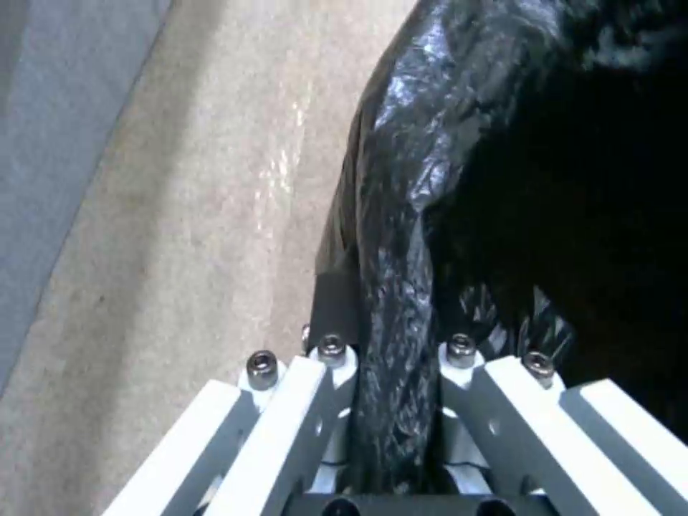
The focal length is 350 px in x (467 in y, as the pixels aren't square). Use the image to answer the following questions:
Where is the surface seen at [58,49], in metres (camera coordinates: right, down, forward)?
(-0.267, -0.147, 0.323)

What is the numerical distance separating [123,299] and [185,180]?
4.58 inches

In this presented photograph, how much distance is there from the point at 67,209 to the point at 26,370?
0.419 ft

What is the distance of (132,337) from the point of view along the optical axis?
35.6 cm

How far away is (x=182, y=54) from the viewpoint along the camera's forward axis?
0.45m

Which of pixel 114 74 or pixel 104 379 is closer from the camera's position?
pixel 104 379

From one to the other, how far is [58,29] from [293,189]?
0.784 feet

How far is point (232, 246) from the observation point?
38.1 centimetres

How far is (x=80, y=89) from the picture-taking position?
357mm

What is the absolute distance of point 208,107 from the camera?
1.408 ft

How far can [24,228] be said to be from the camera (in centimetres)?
32.8

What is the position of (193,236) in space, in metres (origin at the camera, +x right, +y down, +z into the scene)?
(-0.168, -0.020, 0.385)

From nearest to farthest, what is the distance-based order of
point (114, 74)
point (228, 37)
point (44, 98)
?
point (44, 98) → point (114, 74) → point (228, 37)

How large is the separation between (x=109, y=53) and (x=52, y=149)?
10.2 cm

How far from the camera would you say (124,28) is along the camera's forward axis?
39.5cm

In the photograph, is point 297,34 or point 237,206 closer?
point 237,206

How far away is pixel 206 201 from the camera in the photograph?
0.40 m

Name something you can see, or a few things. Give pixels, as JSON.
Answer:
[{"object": "trash bin", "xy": [502, 178]}]
